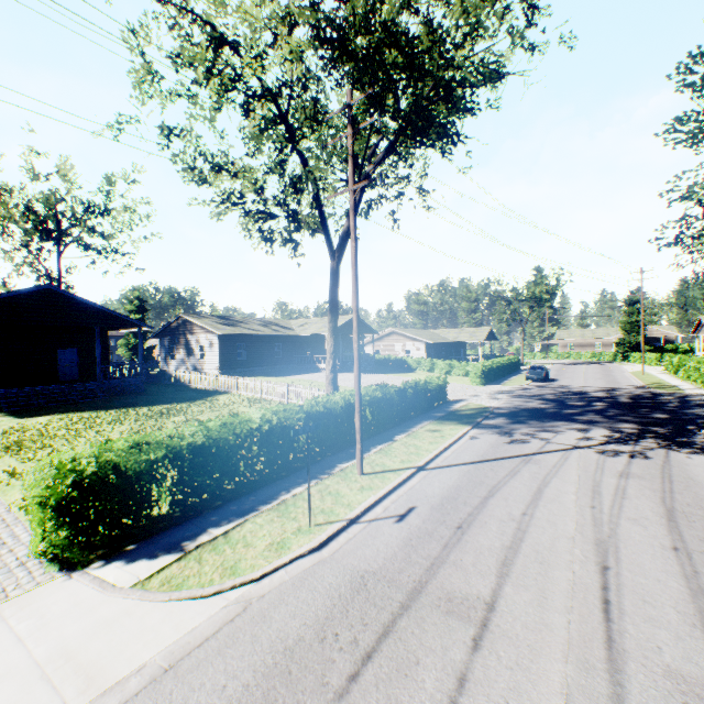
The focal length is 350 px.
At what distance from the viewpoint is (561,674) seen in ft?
14.3

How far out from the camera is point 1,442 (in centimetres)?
1341

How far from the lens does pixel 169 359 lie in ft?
122

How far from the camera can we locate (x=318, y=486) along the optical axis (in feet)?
33.5

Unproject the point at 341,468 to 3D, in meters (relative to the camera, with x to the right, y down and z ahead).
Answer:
(-0.35, 3.87, 11.75)

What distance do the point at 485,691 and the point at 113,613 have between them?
550cm

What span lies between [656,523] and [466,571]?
495 centimetres

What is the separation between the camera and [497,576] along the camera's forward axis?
245 inches

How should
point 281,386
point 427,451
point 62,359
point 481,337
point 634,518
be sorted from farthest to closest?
1. point 481,337
2. point 62,359
3. point 281,386
4. point 427,451
5. point 634,518

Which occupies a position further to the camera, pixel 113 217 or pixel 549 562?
pixel 113 217

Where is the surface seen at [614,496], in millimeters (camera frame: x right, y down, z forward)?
(6900, 3804, 9258)

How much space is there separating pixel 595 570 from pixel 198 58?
729 inches

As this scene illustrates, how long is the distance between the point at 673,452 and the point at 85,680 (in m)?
17.1

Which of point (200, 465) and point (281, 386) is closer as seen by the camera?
point (200, 465)

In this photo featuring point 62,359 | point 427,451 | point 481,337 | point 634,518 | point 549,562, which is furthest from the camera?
point 481,337

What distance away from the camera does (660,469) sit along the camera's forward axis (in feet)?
36.5

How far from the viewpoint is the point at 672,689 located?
13.6 feet

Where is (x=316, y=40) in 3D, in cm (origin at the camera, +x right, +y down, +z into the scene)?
(-117, -1020, 1151)

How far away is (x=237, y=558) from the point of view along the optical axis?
6820mm

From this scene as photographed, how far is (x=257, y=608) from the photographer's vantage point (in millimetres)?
5590

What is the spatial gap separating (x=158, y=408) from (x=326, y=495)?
13539 millimetres

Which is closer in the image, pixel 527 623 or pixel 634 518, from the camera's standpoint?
pixel 527 623

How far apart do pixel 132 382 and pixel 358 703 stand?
24.4 metres
